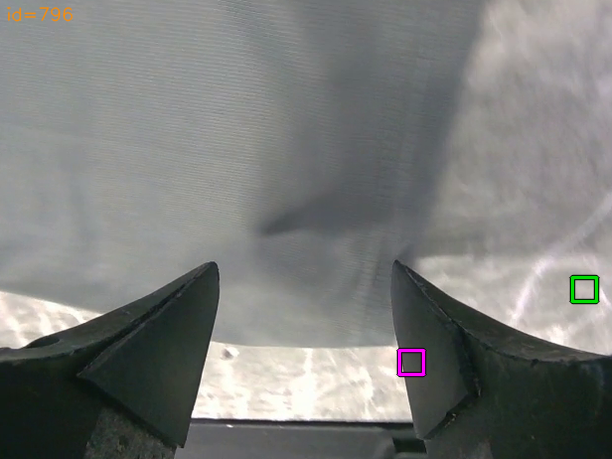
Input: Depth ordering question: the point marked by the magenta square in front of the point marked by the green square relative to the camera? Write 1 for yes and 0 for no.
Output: 1
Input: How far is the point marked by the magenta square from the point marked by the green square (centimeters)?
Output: Just about 8.5 cm.
